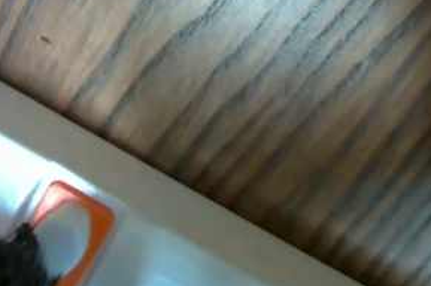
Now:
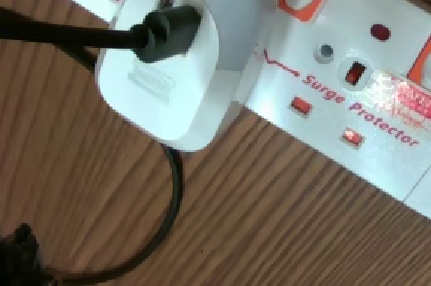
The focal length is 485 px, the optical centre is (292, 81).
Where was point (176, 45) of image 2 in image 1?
out of view
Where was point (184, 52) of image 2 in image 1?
out of view
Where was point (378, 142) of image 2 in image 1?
out of view
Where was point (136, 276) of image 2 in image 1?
out of view
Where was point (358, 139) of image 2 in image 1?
out of view
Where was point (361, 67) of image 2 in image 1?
out of view
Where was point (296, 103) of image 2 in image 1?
out of view
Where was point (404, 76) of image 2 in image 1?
out of view
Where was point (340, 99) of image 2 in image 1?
out of view
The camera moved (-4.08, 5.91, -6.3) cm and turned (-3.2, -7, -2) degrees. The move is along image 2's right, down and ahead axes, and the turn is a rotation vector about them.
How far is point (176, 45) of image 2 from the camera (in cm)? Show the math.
Match in image 1: out of view, so can't triangulate
Depth by eye ~ 13.8 cm
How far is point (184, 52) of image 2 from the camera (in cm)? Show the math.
Match in image 1: out of view, so can't triangulate
Depth by eye ~ 14.6 cm
